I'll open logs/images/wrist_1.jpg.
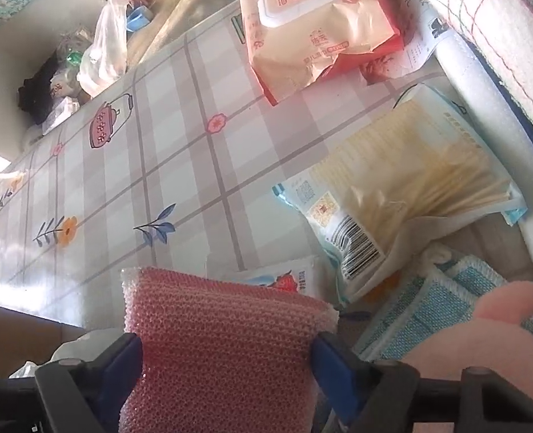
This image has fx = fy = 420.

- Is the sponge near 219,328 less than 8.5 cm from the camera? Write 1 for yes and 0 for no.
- 0
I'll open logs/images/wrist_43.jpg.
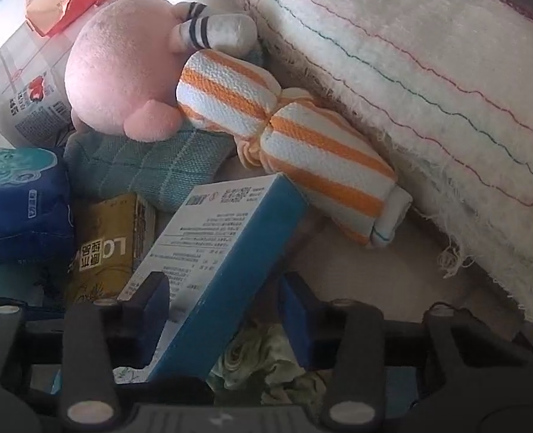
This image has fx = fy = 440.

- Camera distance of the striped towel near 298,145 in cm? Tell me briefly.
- It's roughly 17.0 cm from the lens.
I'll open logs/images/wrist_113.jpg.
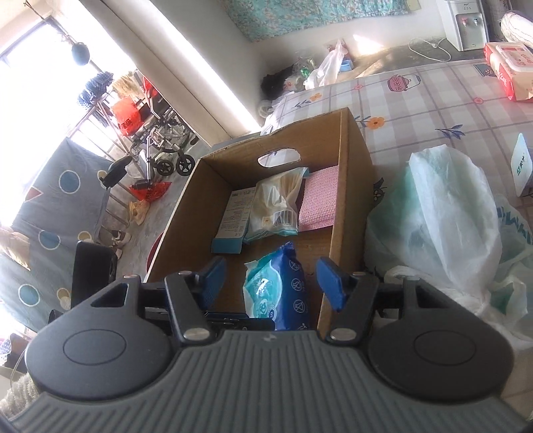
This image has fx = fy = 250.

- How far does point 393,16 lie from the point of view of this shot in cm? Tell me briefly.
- Point 393,16 sits about 119.2 cm away.
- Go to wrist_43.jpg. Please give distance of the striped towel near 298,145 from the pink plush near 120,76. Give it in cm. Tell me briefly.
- I get 9.9 cm.
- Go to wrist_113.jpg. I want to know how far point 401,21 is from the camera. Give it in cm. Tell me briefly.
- Around 119.4 cm.
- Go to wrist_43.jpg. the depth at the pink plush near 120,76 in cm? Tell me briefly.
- It's roughly 20.2 cm from the lens.
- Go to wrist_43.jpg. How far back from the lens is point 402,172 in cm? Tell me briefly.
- About 16.3 cm.
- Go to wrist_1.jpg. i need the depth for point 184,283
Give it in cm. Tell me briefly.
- I'd say 14.5 cm.
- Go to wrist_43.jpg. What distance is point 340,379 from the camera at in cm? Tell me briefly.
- I'd say 6.8 cm.
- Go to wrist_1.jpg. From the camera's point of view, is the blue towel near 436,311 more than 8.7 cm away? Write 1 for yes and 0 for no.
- 1
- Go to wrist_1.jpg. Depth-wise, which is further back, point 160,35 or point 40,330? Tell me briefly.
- That would be point 160,35.
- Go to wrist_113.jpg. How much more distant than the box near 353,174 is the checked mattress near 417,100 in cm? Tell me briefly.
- by 13.1 cm
